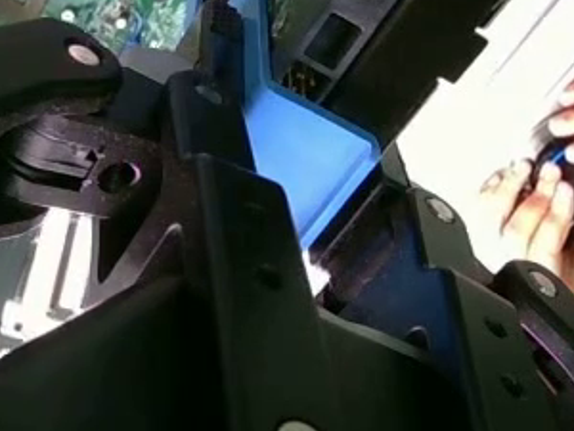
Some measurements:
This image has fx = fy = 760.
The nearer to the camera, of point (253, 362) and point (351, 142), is point (253, 362).
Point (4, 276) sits 42.9 cm from the camera.
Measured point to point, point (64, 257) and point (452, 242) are 38.3 cm apart.
